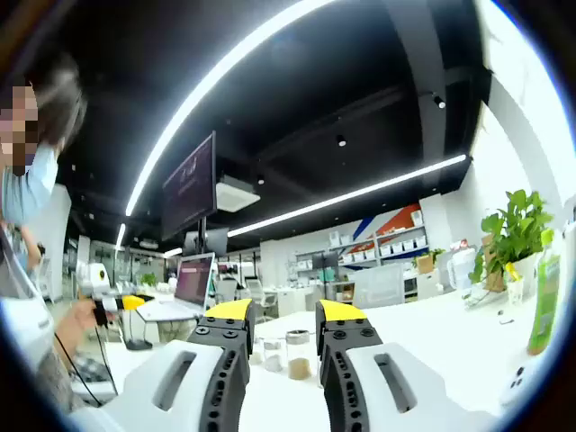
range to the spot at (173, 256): 16.2 ft
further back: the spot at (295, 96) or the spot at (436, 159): the spot at (436, 159)
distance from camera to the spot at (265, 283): 17.4 ft
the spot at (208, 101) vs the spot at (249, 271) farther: the spot at (249, 271)
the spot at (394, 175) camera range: 11.6 ft
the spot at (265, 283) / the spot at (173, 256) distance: 9.7 ft
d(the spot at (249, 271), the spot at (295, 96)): 15.9 ft
